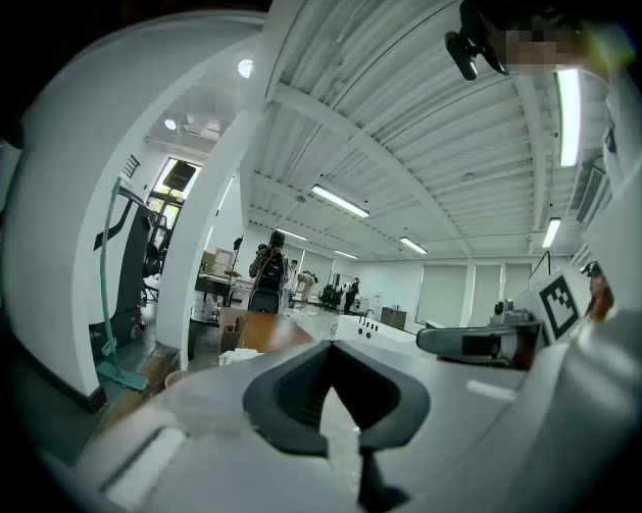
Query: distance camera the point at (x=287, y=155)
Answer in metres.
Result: Roughly 2.145 m.
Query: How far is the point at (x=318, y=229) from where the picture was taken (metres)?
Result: I'd estimate 4.930 m.
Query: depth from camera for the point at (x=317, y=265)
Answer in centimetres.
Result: Close to 507.3 cm.
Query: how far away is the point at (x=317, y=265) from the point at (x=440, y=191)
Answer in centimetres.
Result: Looks like 392.3 cm.
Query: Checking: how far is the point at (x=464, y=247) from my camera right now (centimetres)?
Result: Maybe 292.7 cm.
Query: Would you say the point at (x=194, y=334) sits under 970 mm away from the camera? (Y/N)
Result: N
